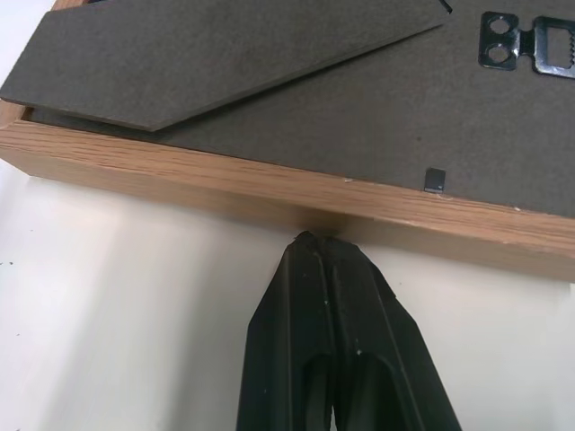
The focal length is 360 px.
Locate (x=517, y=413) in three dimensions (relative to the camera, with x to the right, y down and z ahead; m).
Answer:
(0.057, 0.049, 0.087)

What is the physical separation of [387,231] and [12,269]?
0.107 meters

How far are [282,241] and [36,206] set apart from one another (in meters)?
0.078

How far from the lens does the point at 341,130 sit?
0.281 feet

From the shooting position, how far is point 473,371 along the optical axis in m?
0.090

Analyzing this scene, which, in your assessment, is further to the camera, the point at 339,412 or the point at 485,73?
the point at 485,73

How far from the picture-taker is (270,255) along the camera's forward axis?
0.101m

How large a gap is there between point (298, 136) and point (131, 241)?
59 mm

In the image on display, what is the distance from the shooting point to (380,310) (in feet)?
0.211

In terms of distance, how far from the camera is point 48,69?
89 millimetres

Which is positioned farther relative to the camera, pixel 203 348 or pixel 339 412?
pixel 203 348

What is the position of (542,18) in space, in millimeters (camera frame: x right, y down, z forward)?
(70, -55, 96)

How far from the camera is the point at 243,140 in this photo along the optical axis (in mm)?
86

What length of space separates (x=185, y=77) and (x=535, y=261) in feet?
0.306

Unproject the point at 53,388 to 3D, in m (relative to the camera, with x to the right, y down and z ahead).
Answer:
(-0.062, 0.046, 0.093)

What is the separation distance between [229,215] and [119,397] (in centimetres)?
5.6

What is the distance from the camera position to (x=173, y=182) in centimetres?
8.5

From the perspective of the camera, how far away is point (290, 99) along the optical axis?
89 millimetres

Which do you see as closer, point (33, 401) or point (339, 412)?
point (339, 412)

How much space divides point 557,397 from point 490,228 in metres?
0.050

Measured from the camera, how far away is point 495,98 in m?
0.088
